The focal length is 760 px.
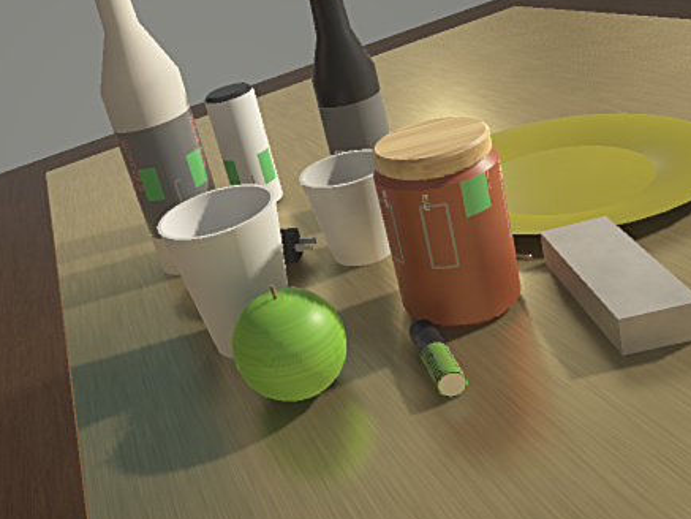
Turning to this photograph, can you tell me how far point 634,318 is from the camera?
489 mm

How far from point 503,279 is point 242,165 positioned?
34.8cm

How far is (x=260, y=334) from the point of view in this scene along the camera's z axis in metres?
0.485

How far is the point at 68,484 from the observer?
184.0cm

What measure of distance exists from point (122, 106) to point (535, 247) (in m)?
0.365

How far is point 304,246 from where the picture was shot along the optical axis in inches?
27.16

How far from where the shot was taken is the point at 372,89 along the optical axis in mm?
701

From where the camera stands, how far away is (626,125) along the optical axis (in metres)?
0.779

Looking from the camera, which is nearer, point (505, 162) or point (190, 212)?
point (190, 212)

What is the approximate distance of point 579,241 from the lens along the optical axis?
1.893 ft

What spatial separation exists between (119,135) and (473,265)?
13.44 inches

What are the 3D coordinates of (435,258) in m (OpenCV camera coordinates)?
(0.058, -0.001, 0.529)

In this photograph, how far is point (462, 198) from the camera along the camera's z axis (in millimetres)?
508

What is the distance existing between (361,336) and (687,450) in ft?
0.721

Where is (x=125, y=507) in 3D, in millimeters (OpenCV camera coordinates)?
(-134, 150, 460)
